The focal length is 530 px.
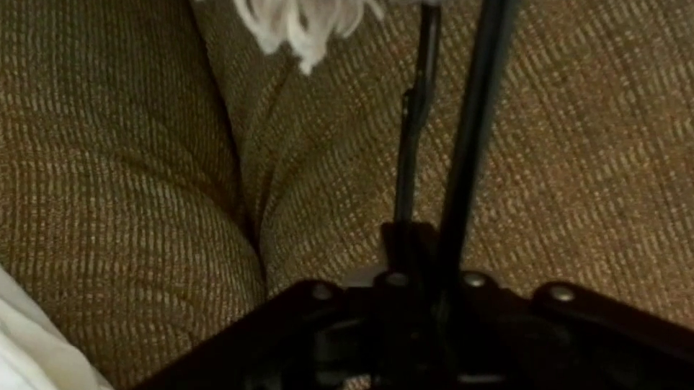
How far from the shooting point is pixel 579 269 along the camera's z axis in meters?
0.225

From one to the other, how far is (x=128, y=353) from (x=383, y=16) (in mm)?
180

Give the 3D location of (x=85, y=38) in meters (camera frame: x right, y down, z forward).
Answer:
(-0.138, -0.082, 0.271)

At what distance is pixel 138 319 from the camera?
0.701 feet

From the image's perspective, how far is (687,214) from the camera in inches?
8.78

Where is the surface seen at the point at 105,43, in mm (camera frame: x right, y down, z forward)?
(-130, -81, 276)

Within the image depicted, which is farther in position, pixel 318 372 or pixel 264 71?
pixel 264 71

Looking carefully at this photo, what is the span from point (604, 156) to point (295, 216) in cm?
13.5

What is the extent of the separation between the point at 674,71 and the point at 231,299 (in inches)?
8.10

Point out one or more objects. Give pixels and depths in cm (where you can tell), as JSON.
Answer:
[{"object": "fringe", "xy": [274, 8], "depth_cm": 10.4}, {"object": "black wire", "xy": [483, 101]}]

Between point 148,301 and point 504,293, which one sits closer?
point 504,293

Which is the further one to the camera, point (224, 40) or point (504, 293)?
point (224, 40)

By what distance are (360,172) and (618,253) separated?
0.362 ft

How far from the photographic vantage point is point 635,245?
0.224 metres

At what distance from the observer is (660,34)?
0.708 ft

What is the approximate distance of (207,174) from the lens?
0.945 ft

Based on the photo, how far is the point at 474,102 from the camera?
120mm

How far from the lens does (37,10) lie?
0.868ft
